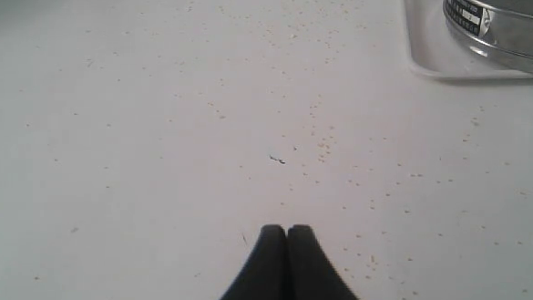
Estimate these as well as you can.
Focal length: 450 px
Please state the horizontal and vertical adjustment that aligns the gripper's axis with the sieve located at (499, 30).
right 16.8 centimeters, up 2.8 centimeters
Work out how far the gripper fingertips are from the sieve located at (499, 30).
30.5 centimeters
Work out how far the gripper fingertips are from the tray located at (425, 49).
33.9 centimeters
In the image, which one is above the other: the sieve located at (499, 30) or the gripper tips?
the sieve located at (499, 30)
